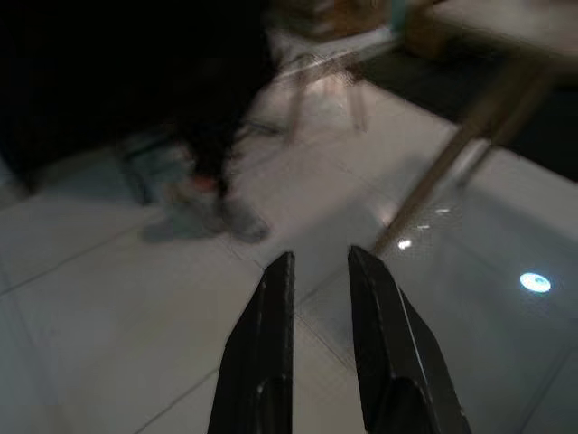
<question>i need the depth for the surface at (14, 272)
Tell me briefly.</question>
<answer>In this image, the depth of the surface at (14, 272) is roughly 36.5 in.</answer>
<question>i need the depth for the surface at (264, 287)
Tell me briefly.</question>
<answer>In this image, the depth of the surface at (264, 287) is roughly 3.7 in.</answer>
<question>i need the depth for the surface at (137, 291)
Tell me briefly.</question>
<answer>In this image, the depth of the surface at (137, 291) is roughly 35.8 in.</answer>
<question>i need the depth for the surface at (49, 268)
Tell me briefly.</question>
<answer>In this image, the depth of the surface at (49, 268) is roughly 36.9 in.</answer>
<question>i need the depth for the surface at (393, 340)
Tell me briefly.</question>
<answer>In this image, the depth of the surface at (393, 340) is roughly 2.8 in.</answer>
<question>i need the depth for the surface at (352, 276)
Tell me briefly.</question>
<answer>In this image, the depth of the surface at (352, 276) is roughly 3.8 in.</answer>
